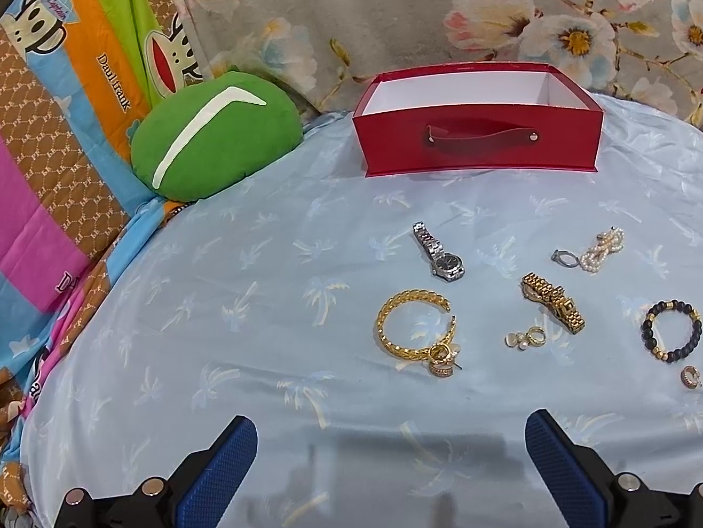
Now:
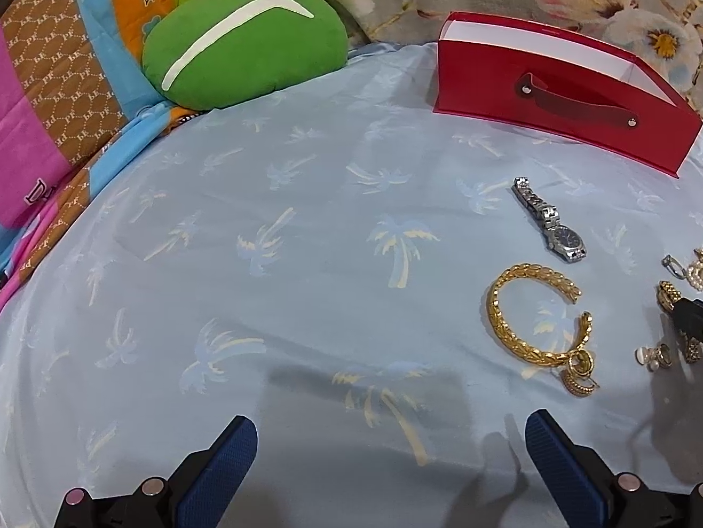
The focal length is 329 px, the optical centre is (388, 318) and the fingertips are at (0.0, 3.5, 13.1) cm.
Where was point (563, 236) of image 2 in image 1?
[444, 262]
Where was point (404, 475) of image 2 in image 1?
[314, 437]
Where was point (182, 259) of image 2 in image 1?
[186, 328]
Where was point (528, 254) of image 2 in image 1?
[414, 283]
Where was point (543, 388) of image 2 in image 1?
[413, 375]
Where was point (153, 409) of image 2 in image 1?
[174, 422]
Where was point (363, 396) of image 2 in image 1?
[293, 393]
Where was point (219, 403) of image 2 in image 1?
[213, 412]
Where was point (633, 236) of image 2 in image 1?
[521, 244]
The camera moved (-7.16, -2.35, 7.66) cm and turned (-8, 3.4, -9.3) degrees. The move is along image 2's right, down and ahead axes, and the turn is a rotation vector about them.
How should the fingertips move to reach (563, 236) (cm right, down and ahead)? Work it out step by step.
Match in image 1: (444, 262)
Lens distortion: too large to triangulate
Estimated depth ≈ 18.4 cm
Right of the camera ≈ 11.2 cm
Down from the camera ≈ -5.2 cm
From the fingertips = (right, down, depth) - fingertips = (11.2, -5.2, 18.4) - (0.0, 3.5, 13.1) = (11.2, -8.7, 5.3) cm
Would the fingertips close on that exact spot? no
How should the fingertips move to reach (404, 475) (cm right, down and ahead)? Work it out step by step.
Match in image 1: (314, 437)
Lens distortion: too large to triangulate
Estimated depth ≈ 11.9 cm
Right of the camera ≈ 0.7 cm
Down from the camera ≈ 6.2 cm
From the fingertips = (right, down, depth) - fingertips = (0.7, 6.2, 11.9) - (0.0, 3.5, 13.1) = (0.7, 2.7, -1.2) cm
Would the fingertips close on that exact spot? no
